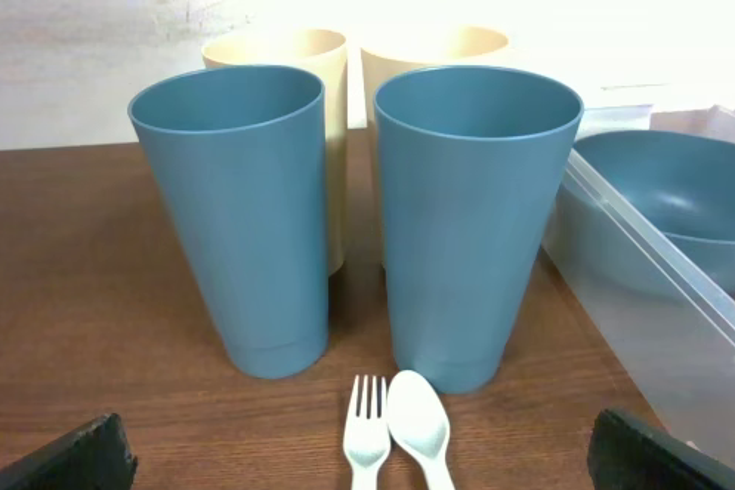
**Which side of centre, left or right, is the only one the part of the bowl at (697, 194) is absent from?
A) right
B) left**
B) left

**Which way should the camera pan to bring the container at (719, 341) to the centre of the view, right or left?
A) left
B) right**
B) right

